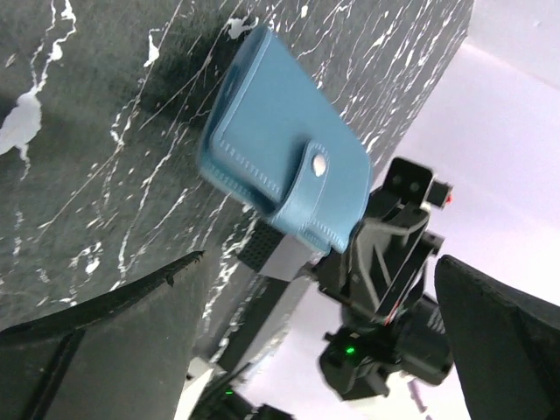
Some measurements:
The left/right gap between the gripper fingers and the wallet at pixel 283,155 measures 1.7 centimetres to the left.
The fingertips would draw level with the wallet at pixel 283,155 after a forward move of 4.4 centimetres.
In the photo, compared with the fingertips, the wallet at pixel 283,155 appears higher.
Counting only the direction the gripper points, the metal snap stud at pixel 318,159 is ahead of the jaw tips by 5.2 centimetres.
